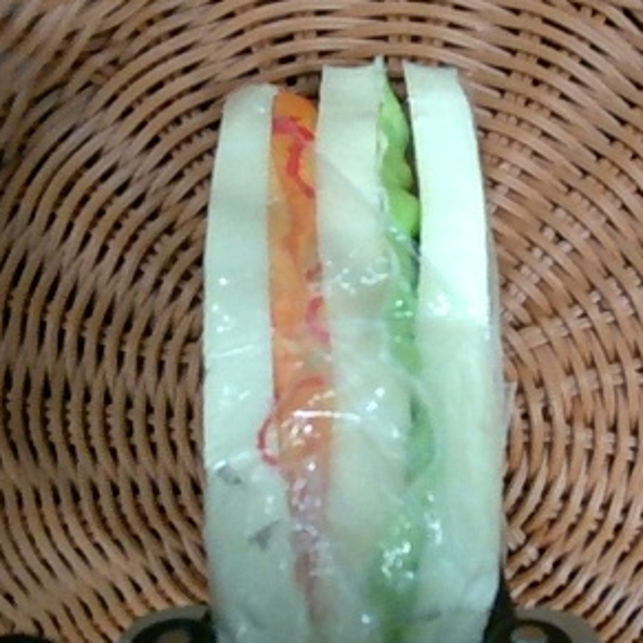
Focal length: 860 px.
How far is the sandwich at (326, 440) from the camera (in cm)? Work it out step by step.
Real size ≈ 4.7 cm
Endpoints: (204, 440), (504, 440)
Size in the image = 504 − 204 = 300 px
Depth = focal length × real size / size in the image = 860 × 4.7 / 300 = 13.5 cm
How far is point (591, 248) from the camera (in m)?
0.200
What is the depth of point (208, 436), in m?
0.133
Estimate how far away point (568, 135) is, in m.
0.195
